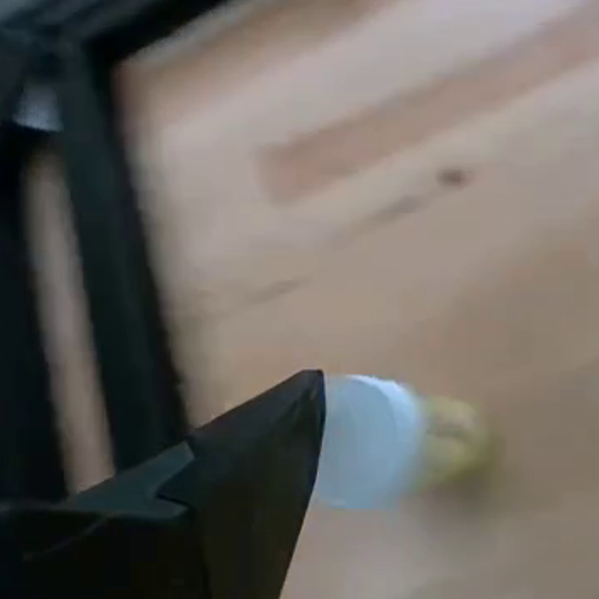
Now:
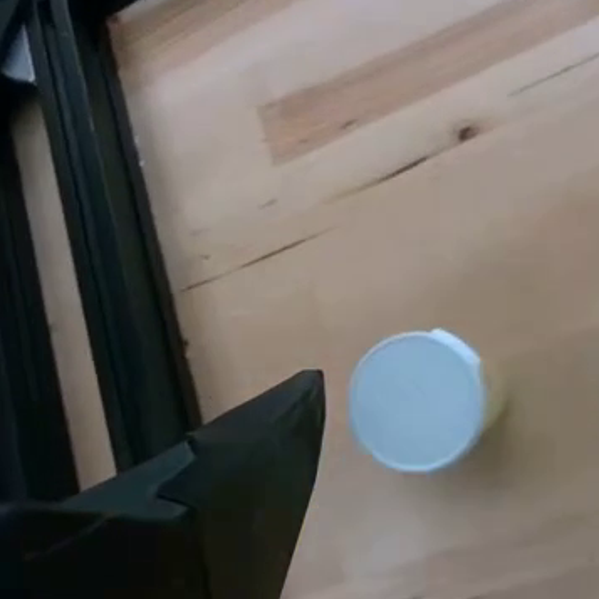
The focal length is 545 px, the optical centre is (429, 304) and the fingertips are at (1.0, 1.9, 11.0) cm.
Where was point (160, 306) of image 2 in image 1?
[156, 343]
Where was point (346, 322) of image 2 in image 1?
[335, 360]
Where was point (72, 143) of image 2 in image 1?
[83, 187]
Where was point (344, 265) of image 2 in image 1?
[335, 304]
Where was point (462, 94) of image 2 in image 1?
[450, 141]
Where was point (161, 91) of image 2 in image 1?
[170, 137]
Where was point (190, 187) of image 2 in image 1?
[192, 227]
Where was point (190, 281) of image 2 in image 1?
[188, 318]
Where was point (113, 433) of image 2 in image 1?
[106, 465]
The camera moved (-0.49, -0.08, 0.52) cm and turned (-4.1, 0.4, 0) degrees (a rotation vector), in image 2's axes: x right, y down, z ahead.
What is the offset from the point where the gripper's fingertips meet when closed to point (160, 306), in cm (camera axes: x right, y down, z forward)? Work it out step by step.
In image 1: (156, 343)
Lens distortion: small
Without the rotation = (156, 343) rotated by (4.1, -0.4, 0) degrees = (152, 304)
Disparity in x = 152 - 160 = -8 px, too small to triangulate
Estimated depth ≈ 18.5 cm
Right of the camera = (x - centre x) · depth / focal length = (160 - 429) · 18.5 / 545 = -9.1 cm
Down from the camera = (y - centre y) · depth / focal length = (306 - 304) · 18.5 / 545 = 0.1 cm
Offset = (right, down, depth) - fingertips = (-9.1, 0.1, 18.5) - (1.0, 1.9, 11.0) = (-10.1, -1.8, 7.5) cm
Would closing now pinch that exact spot? no
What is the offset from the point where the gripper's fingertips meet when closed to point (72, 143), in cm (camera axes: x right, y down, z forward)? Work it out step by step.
In image 1: (83, 187)
Lens distortion: small
Without the rotation = (83, 187) rotated by (4.1, -0.4, 0) degrees = (71, 145)
Disparity in y = 145 - 143 = 2 px, too small to triangulate
Estimated depth ≈ 19.6 cm
Right of the camera ≈ -13.0 cm
Down from the camera ≈ -5.9 cm
Offset = (right, down, depth) - fingertips = (-13.0, -5.9, 19.6) - (1.0, 1.9, 11.0) = (-14.0, -7.8, 8.6) cm
Would closing now pinch that exact spot? no
